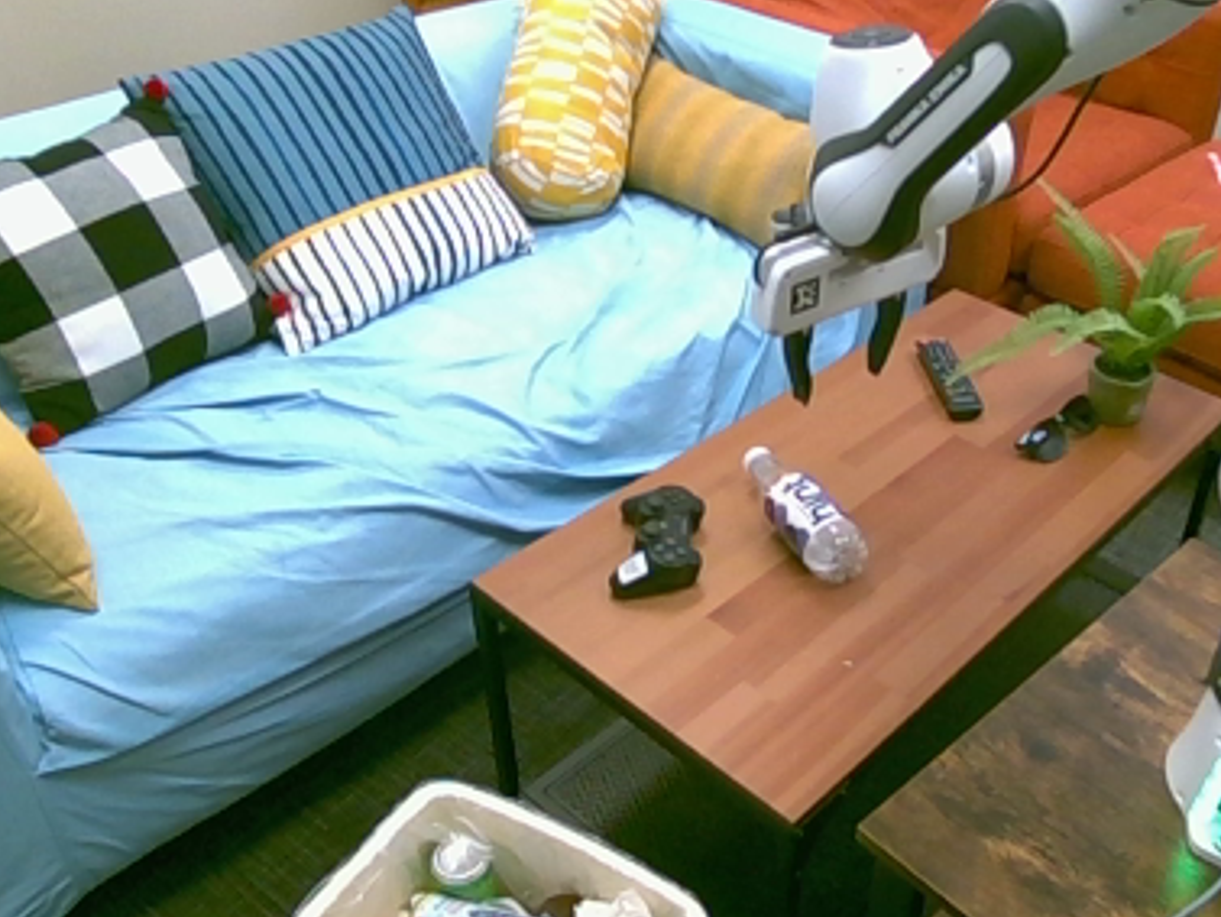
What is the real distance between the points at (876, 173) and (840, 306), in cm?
24.5
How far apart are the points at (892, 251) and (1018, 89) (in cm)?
16.6
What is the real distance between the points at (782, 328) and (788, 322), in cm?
0.8
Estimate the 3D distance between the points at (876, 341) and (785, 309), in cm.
15.5
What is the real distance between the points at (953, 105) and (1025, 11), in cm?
7.8
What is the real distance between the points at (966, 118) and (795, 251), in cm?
27.2
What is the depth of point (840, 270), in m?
1.14
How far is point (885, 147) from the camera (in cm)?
91.0
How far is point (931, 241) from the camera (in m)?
1.18
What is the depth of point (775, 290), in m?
1.10
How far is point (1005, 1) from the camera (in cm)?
82.2
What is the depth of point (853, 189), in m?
0.94
